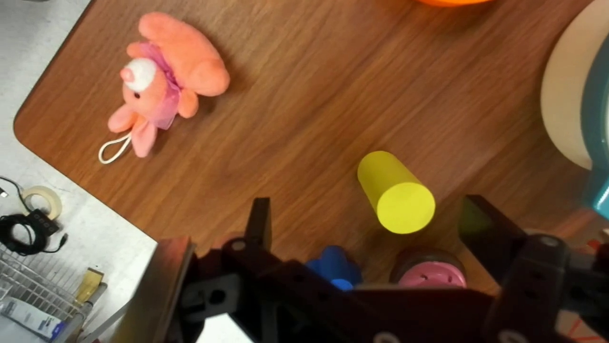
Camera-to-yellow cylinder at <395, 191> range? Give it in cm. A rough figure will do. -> Depth: 18 centimetres.
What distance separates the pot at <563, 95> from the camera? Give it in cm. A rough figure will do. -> 19 centimetres.
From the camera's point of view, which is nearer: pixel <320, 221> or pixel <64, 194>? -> It's pixel <320, 221>.
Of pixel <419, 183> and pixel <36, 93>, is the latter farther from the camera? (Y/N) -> Y
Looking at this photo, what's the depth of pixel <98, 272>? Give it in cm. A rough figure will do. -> It's roughly 114 centimetres from the lens.
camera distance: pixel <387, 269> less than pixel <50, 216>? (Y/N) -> Y
